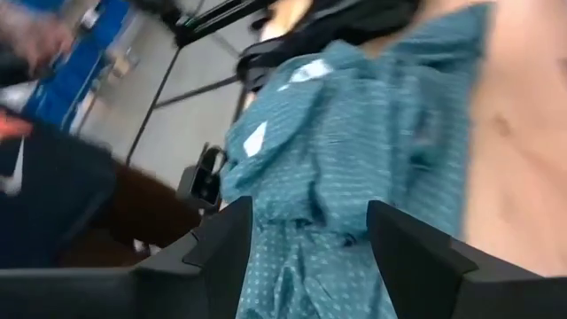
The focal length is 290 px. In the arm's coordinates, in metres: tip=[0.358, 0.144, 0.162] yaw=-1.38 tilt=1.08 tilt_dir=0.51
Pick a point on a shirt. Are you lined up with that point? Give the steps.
Shirt: at (354, 159)
Where the gripper would land if lowered vertically: (404, 292)
Gap right in the image ≈ -0.001 m
Gap up in the image ≈ 0.079 m
Image right, in the arm's axes = (cos(yaw), sin(yaw)) = (cos(-1.38), sin(-1.38)) = (0.190, -0.982)
Image up, in the arm's axes = (-sin(yaw), cos(yaw)) = (0.982, 0.190)
Move = gap right × image right + gap up × image up = -0.001 × (0.190, -0.982) + 0.079 × (0.982, 0.190) = (0.077, 0.016) m
Goal = tip + move = (0.358, 0.144) + (0.077, 0.016) = (0.435, 0.160) m
Distance to move = √(0.077² + 0.016²) = 0.079 m
Lined up (within 0.02 m)? 0.079 ≥ 0.02, so no
